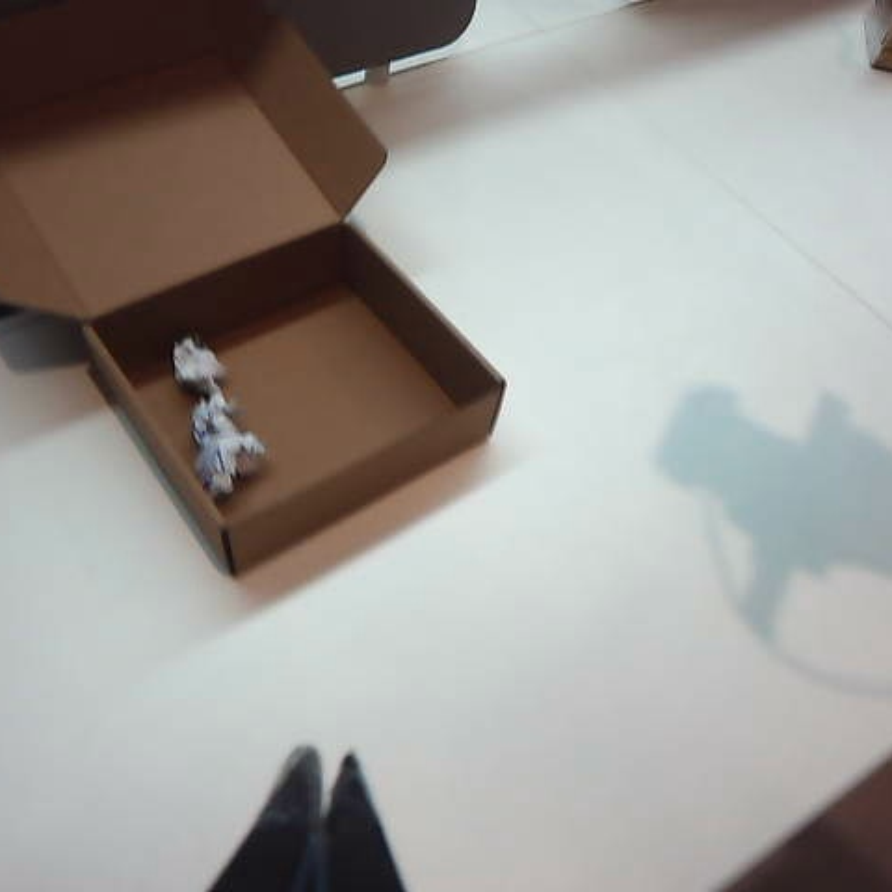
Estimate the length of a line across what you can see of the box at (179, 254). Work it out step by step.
True size: about 24.9 cm
Edge pixels: (69, 316), (378, 145)
Size in the image = sqrt((378 - 69)^2 + (316 - 145)^2) = 353 px
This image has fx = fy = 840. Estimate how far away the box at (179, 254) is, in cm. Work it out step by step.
Depth = focal length * true size / size in the image = 840 * 24.9 / 353 = 59.3 cm
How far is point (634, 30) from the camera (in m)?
0.924
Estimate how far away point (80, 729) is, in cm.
46.1
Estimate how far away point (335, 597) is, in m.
0.518
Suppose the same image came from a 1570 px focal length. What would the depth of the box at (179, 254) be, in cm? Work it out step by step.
Depth = focal length * true size / size in the image = 1570 * 24.9 / 353 = 110.7 cm
